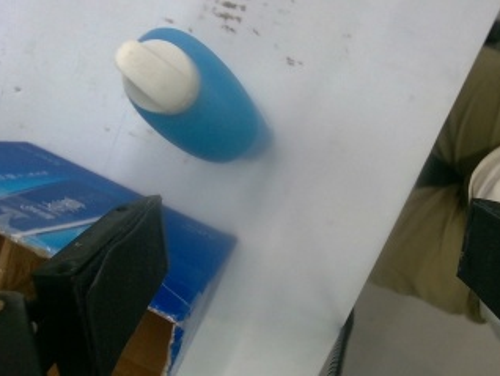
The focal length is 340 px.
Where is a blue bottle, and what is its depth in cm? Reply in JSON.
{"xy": [189, 96], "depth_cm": 16.1}
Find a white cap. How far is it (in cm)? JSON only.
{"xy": [156, 66], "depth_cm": 15.0}
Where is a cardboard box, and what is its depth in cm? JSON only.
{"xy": [24, 199], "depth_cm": 23.6}
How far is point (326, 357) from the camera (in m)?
0.368
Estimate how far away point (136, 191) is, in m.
0.356
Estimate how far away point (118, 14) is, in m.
0.337
